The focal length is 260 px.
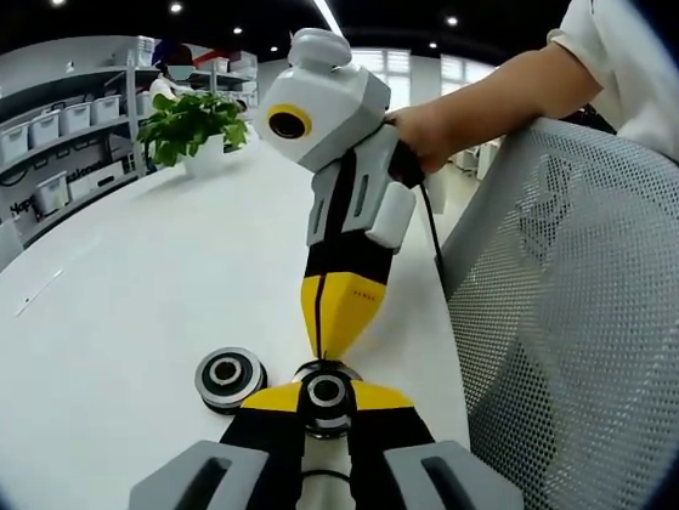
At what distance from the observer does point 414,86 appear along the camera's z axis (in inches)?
176.88

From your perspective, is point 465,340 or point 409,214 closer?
point 409,214

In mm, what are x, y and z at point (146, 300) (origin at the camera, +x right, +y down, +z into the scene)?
(-195, 44, 204)

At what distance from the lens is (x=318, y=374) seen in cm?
12.9

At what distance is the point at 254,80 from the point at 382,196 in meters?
4.977

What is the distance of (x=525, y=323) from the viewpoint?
0.140 meters

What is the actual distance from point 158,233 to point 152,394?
30.8 centimetres

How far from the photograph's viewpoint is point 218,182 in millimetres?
602

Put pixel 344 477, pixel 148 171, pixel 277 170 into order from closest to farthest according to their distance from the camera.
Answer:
1. pixel 344 477
2. pixel 277 170
3. pixel 148 171

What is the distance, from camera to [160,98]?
533mm

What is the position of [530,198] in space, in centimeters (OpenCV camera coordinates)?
(16.3, -5.1, 17.2)

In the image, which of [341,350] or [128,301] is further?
[128,301]

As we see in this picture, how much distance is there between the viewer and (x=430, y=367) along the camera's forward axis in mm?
151

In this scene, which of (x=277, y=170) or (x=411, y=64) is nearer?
(x=277, y=170)

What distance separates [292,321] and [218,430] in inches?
3.94

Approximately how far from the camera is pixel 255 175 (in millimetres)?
636

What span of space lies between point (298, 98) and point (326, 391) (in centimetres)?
16.1

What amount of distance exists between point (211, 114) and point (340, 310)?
740mm

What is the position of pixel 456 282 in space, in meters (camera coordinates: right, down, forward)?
(0.115, 0.026, 0.234)

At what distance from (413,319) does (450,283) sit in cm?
7.9

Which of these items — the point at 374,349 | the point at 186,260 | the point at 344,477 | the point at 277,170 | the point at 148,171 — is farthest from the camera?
the point at 148,171

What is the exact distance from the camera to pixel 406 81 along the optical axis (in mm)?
4477

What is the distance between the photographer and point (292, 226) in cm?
33.8
